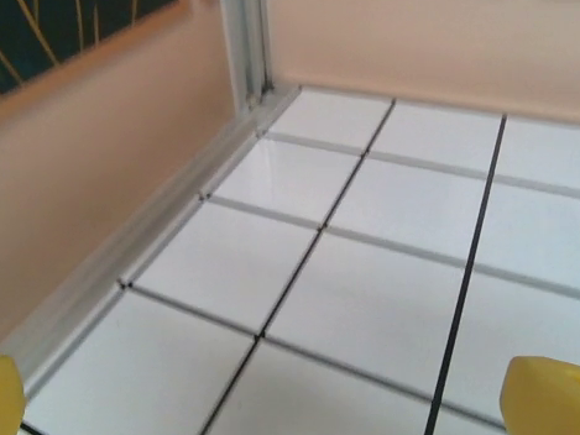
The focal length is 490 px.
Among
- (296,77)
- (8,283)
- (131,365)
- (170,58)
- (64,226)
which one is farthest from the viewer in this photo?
(296,77)

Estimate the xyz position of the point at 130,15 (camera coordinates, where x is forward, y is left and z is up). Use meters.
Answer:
(0.383, 0.130, 0.165)

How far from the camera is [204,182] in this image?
1.322ft

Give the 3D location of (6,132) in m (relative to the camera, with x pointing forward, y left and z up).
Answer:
(0.303, 0.184, 0.055)

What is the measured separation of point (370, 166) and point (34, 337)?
0.907 ft

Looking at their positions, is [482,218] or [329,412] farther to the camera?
[482,218]

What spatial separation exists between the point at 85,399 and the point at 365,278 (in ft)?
0.58

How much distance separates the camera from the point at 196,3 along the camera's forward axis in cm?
45.6

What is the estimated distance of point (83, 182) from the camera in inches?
14.19

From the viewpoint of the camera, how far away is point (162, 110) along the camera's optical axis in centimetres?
43.8

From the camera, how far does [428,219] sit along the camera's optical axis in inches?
13.95

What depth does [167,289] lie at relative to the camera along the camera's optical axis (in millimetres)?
316

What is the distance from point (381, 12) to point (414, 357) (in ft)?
1.14

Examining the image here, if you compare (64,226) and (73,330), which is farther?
(64,226)

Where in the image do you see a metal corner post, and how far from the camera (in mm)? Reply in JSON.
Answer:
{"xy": [238, 3], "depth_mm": 498}

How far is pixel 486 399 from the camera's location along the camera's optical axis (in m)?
0.25

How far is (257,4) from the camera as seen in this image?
0.51 m

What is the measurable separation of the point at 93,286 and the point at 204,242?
81 mm
